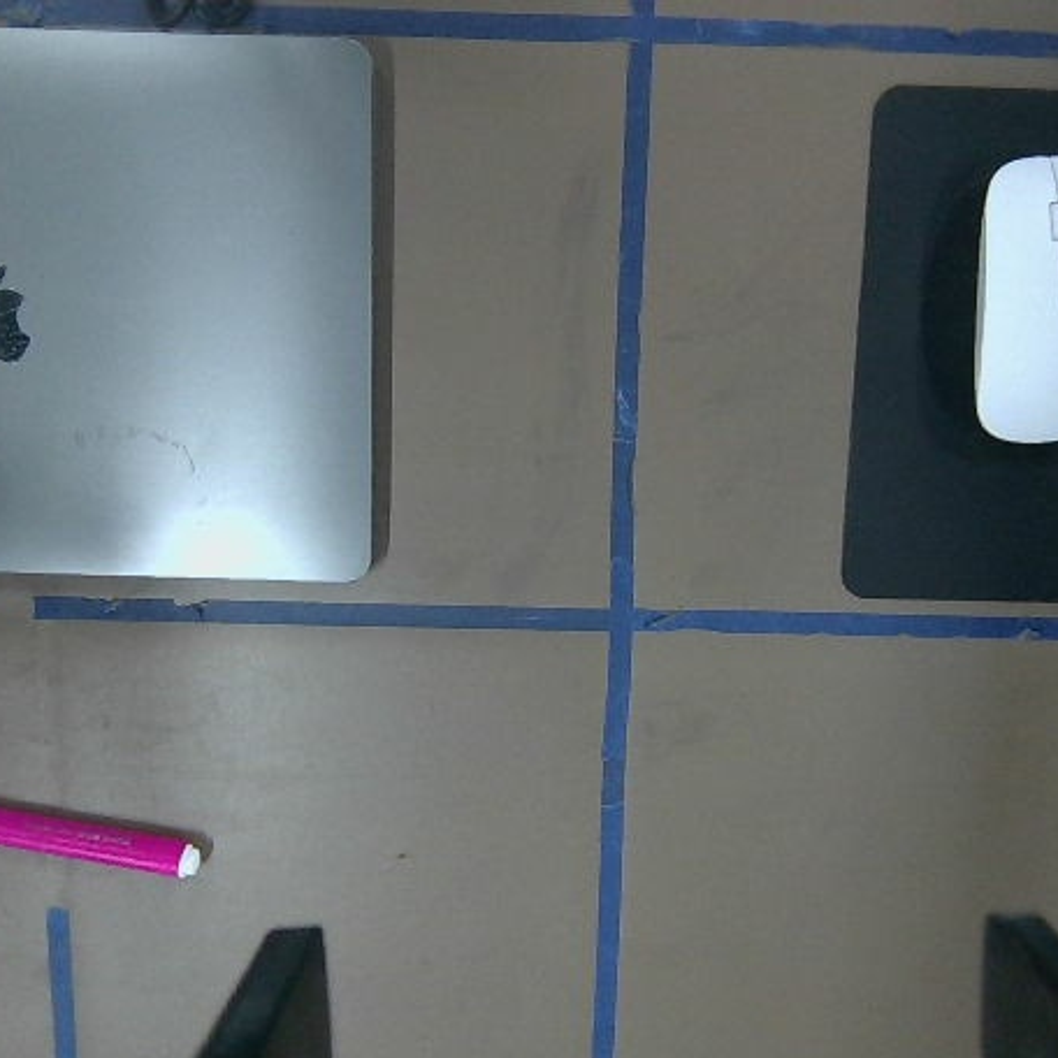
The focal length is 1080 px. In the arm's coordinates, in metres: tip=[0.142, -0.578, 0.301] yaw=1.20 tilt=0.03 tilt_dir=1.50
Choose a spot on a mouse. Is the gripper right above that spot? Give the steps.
Mouse: pixel (1056, 237)
Spot straight below the gripper: (585, 629)
Offset right in the picture ≈ 0.183 m
Offset up in the picture ≈ 0.153 m
Picture right, in the arm's axes = (cos(yaw), sin(yaw)) = (cos(1.20), sin(1.20)) = (0.362, 0.932)
Picture up, in the arm's axes = (-sin(yaw), cos(yaw)) = (-0.932, 0.362)
Move = offset right × picture right + offset up × picture up = 0.183 × (0.362, 0.932) + 0.153 × (-0.932, 0.362) = (-0.076, 0.226) m
Target = tip + move = (0.142, -0.578) + (-0.076, 0.226) = (0.066, -0.352) m
Distance to move = √((-0.076)² + 0.226²) = 0.238 m
Lined up (within 0.02 m)? 0.238 ≥ 0.02, so no
